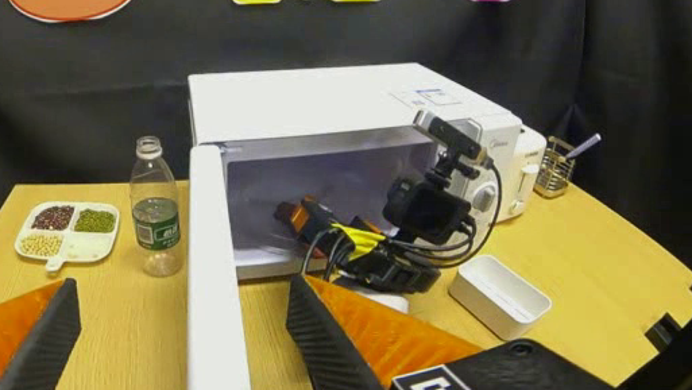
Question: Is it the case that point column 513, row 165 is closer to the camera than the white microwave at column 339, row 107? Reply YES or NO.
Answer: NO

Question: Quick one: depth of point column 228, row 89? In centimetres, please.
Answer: 51.7 centimetres

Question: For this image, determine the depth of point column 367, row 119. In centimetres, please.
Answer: 46.0 centimetres

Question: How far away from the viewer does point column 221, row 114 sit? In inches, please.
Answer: 17.3 inches

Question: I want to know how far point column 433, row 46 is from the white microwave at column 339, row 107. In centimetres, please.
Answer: 52.6 centimetres

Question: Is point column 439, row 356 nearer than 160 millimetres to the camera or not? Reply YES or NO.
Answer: YES

